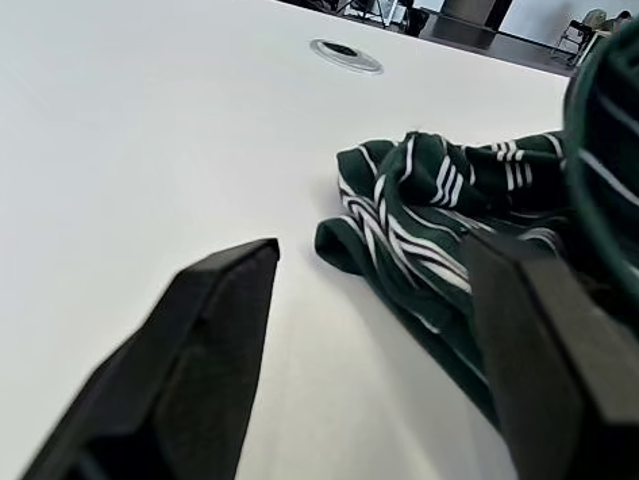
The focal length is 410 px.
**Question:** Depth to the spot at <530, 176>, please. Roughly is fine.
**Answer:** 20 centimeters

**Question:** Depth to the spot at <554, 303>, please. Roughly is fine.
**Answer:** 6 centimeters

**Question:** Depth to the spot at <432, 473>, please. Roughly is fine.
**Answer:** 12 centimeters

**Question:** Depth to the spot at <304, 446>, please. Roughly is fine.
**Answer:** 11 centimeters

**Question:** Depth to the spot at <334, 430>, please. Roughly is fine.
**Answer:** 12 centimeters

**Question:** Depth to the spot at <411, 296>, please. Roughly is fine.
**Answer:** 15 centimeters

